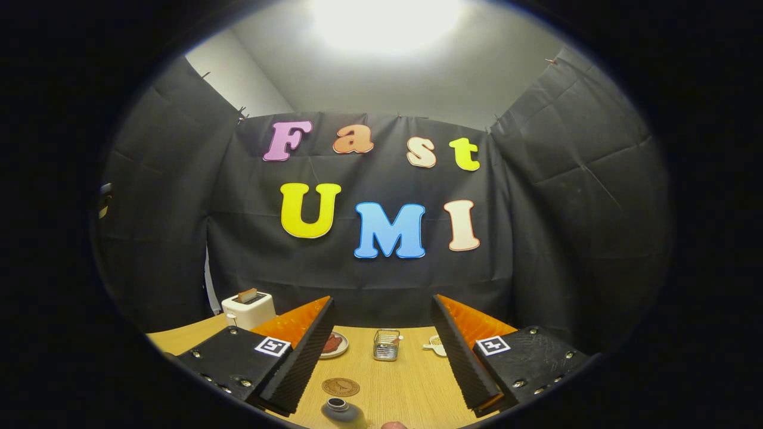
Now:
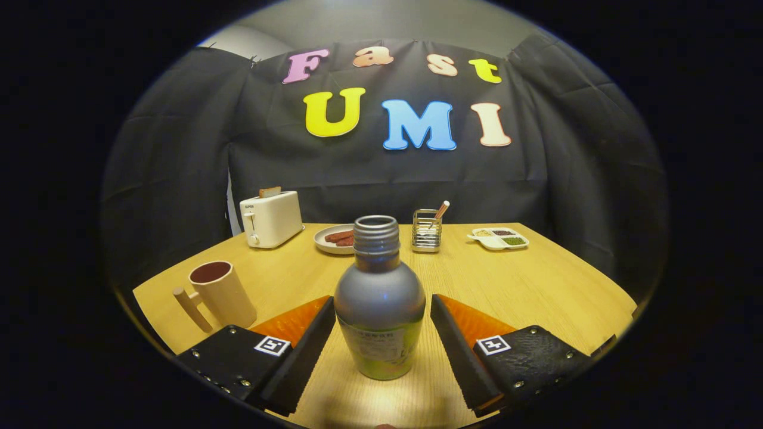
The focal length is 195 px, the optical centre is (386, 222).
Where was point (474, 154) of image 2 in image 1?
[441, 260]
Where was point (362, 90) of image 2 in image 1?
[338, 188]
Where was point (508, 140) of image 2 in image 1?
[476, 243]
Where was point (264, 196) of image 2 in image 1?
[244, 300]
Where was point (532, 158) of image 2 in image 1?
[500, 255]
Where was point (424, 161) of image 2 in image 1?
[392, 269]
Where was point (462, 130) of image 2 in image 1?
[433, 233]
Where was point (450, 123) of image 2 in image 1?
[421, 229]
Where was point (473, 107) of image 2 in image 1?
[446, 206]
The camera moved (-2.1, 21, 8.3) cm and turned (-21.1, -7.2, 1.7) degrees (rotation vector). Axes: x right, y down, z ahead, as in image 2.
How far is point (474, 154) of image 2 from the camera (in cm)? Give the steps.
Match in image 1: (441, 260)
Lens distortion: too large to triangulate
Depth by eye ≈ 72.1 cm
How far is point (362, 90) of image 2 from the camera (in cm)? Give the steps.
Match in image 1: (338, 188)
Lens distortion: too large to triangulate
Depth by eye ≈ 70.1 cm
